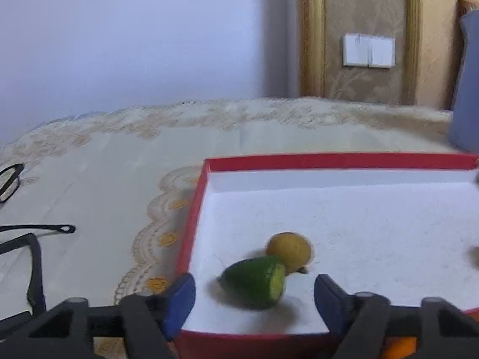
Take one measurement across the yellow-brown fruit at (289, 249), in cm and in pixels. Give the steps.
Actual size ≈ 2.8 cm
Edges: (275, 235), (307, 266)
Size in pixels = √((307 − 275)² + (266 − 235)²) = 45 px
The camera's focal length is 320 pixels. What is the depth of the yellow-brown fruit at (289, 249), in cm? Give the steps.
Distance from the camera = focal length × actual size / size in pixels = 320 × 2.8 / 45 = 19.9 cm
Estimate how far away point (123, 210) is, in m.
0.279
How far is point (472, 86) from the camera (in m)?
0.357
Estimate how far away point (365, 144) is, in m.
0.405
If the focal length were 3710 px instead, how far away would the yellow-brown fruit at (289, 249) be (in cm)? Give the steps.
Distance from the camera = focal length × actual size / size in pixels = 3710 × 2.8 / 45 = 230.8 cm
